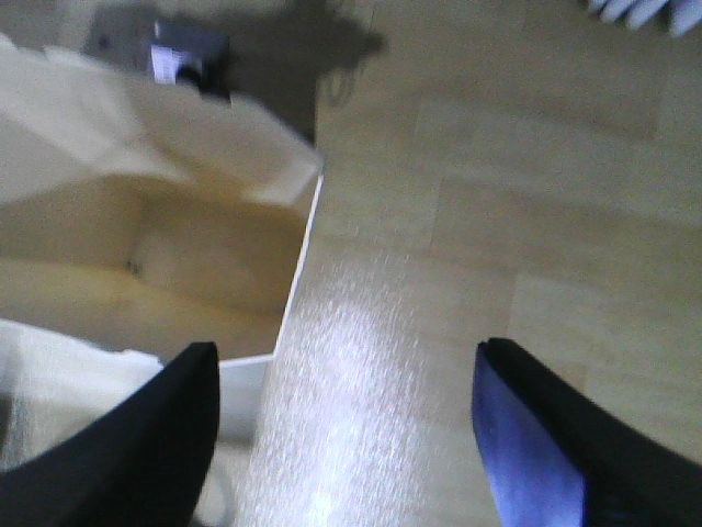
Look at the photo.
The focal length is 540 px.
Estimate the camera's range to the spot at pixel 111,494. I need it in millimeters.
The spot at pixel 111,494 sits about 65 millimeters away.

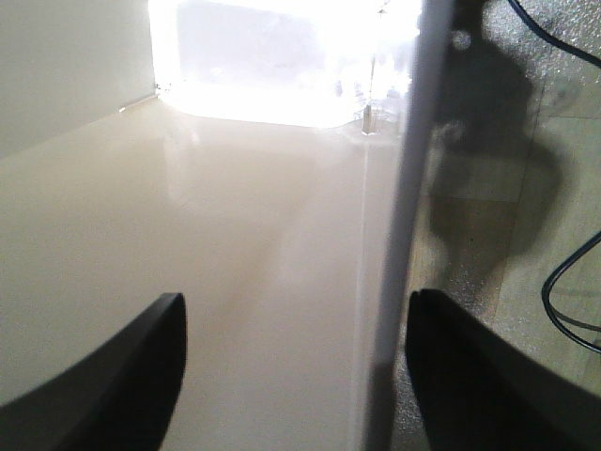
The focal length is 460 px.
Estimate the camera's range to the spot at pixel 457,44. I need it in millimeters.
The spot at pixel 457,44 sits about 590 millimeters away.

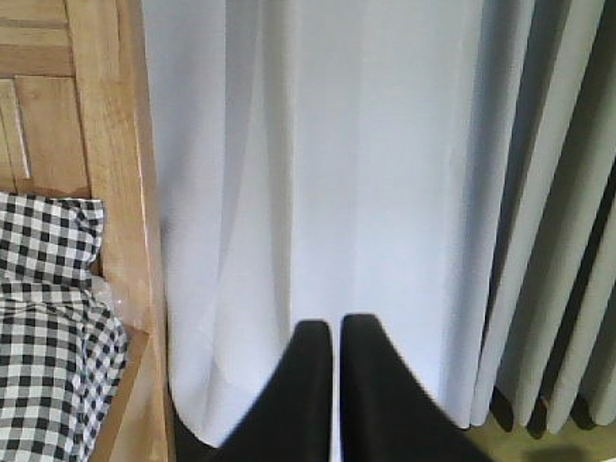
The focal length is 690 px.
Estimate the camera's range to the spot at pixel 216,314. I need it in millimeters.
The spot at pixel 216,314 sits about 1072 millimeters away.

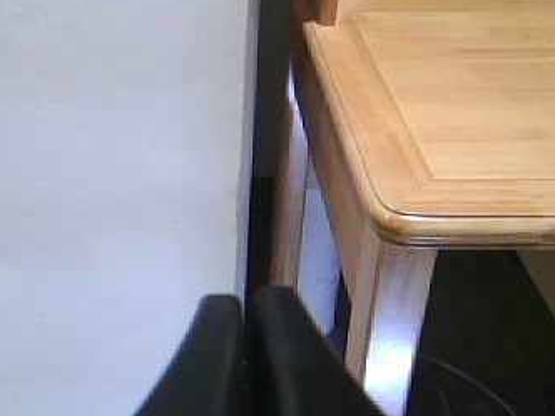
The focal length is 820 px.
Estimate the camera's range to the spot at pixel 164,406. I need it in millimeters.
The spot at pixel 164,406 sits about 87 millimeters away.

